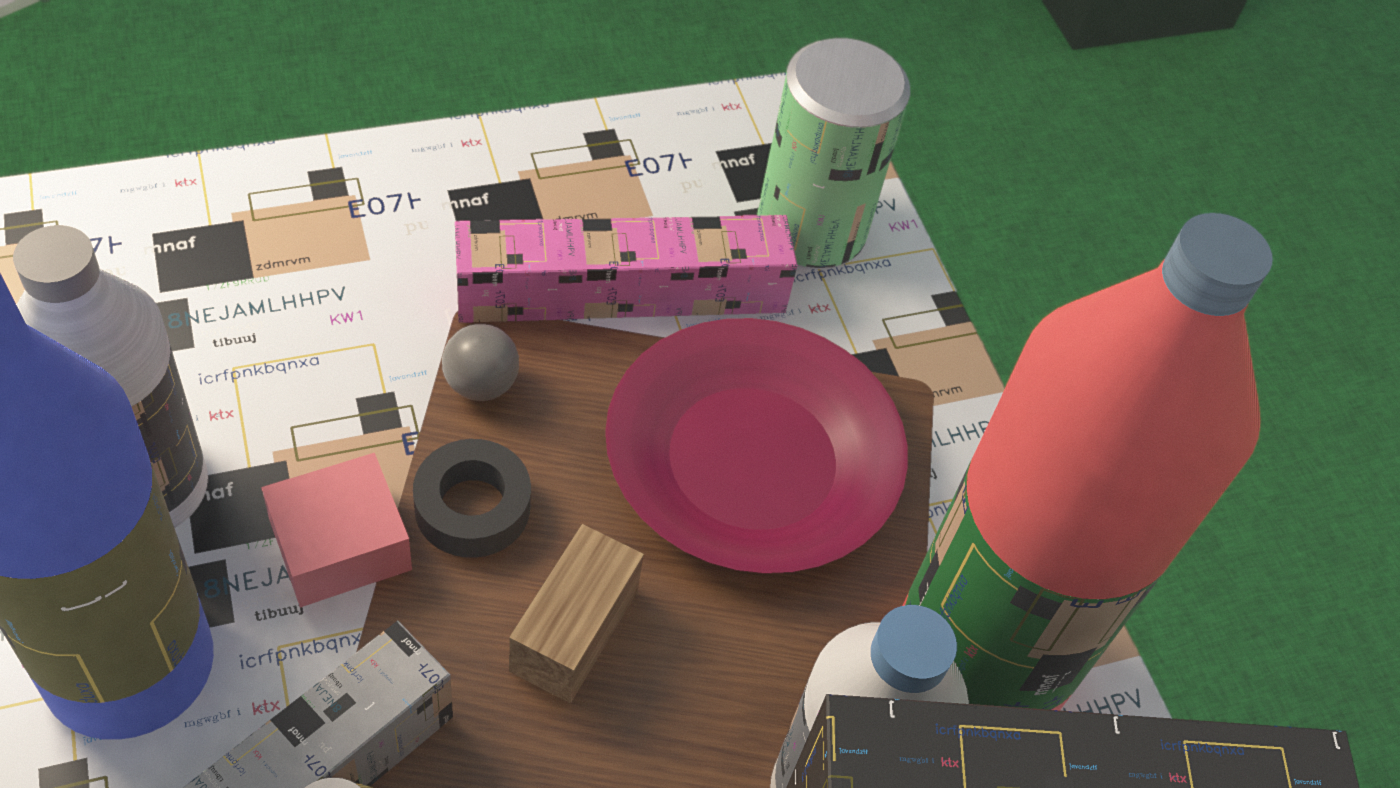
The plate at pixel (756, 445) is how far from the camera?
~78.4 cm
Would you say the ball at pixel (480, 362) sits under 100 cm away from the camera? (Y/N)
Y
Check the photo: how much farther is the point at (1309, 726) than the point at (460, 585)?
~94.5 cm
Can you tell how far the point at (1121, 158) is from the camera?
~216.6 cm
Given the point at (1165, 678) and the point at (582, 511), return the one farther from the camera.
the point at (1165, 678)
